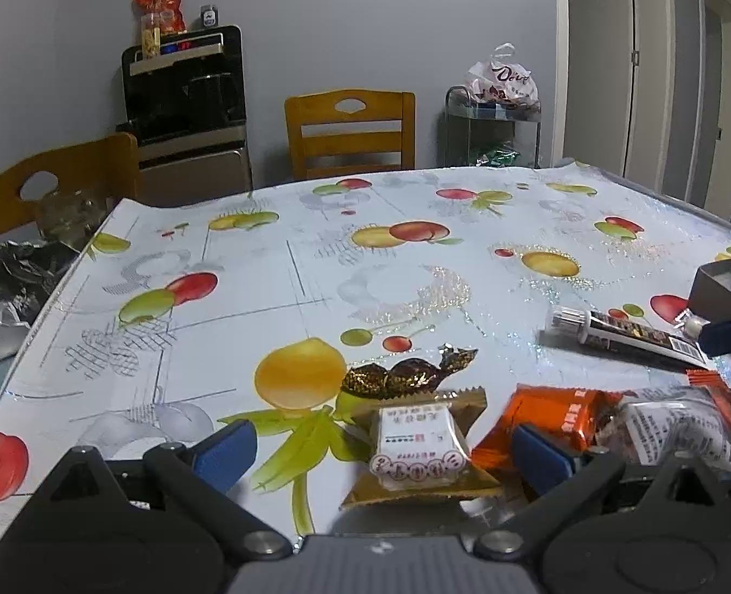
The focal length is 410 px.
Between the gold-wrapped pastry near <419, 451> and the spot at pixel <221, 407>, the nearer to the camera turns out to be the gold-wrapped pastry near <419, 451>.
The dark foil candy near <408, 375> sits 199 mm from the camera.
From the gold-wrapped pastry near <419, 451> to the fruit-print tablecloth near <319, 269> it is 225 mm.
Weighing the orange packet near <558, 408> against the fruit-print tablecloth near <319, 269> for camera distance, the nearer is the orange packet.
Looking at the spot at pixel <421, 197> and the spot at pixel <254, 359>, the one further back is the spot at pixel <421, 197>.
The z-distance from the camera to the spot at pixel <492, 345> is 239 mm.
Of the spot at pixel <45, 224> and the spot at pixel <391, 139>, nearest the camera position is the spot at pixel <45, 224>.
The distance between the lens and the spot at pixel <602, 223> is 438 mm.
